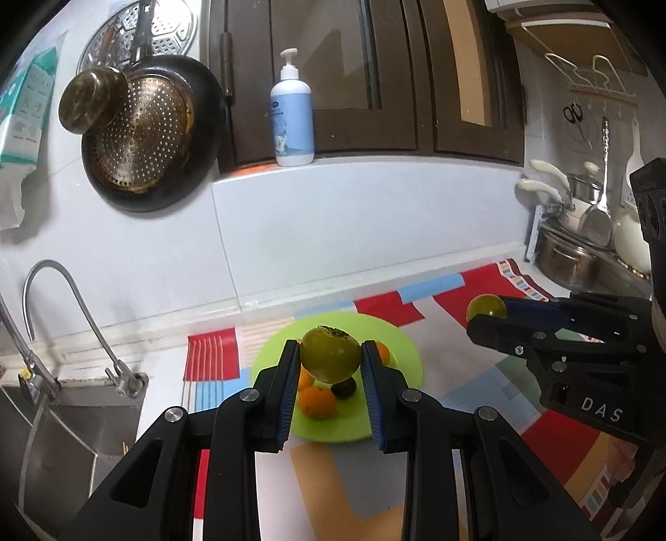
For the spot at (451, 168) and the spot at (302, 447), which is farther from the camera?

spot at (451, 168)

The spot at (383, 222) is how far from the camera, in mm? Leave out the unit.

405

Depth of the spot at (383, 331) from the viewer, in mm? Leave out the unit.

364

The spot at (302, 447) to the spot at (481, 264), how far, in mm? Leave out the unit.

506

